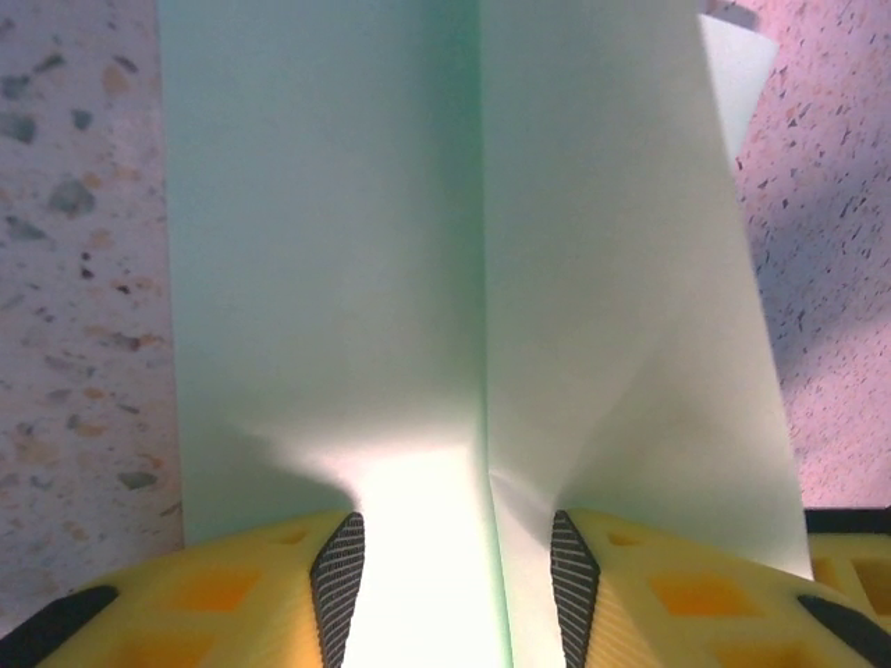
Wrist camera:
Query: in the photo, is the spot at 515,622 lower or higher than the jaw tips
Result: In the photo, the spot at 515,622 appears lower than the jaw tips.
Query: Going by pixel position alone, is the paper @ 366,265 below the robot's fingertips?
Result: No.
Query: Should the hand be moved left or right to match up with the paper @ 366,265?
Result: Left, that's it.
